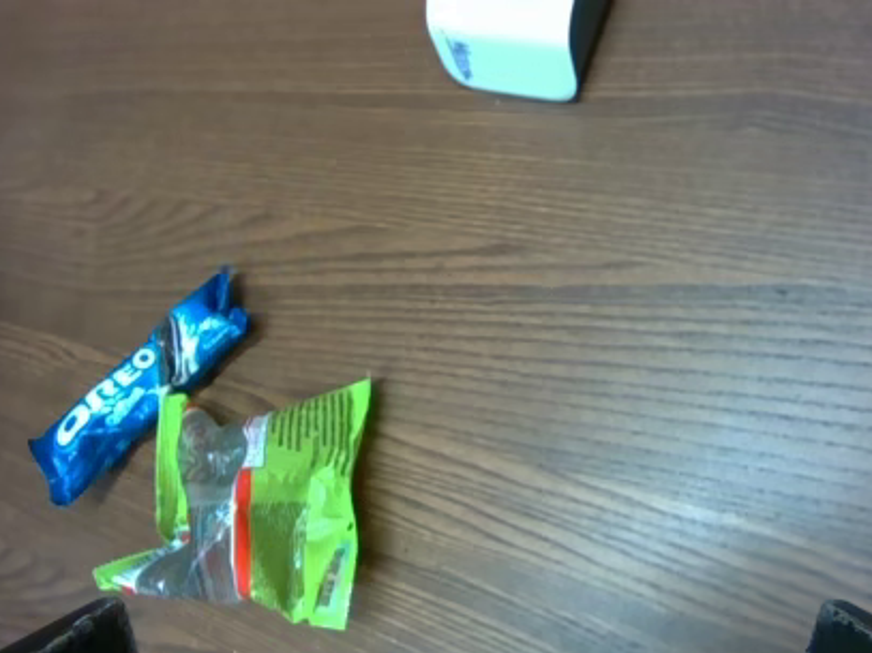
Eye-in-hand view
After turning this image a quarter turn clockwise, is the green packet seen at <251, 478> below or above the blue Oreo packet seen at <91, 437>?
Below.
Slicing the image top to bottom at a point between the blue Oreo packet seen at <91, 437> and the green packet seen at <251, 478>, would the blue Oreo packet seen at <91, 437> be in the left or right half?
Left.
